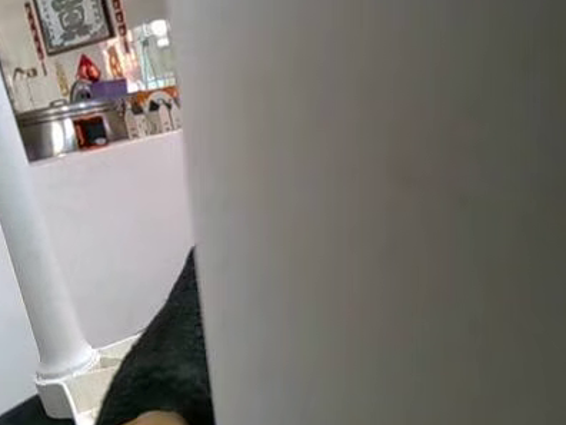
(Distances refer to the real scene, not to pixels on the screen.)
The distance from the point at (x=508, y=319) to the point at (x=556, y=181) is 14mm.
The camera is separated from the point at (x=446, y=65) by 44mm.
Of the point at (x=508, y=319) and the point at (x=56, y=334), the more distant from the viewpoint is the point at (x=56, y=334).
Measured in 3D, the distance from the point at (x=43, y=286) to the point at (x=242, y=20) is 505mm.
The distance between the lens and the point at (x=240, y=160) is 53mm.
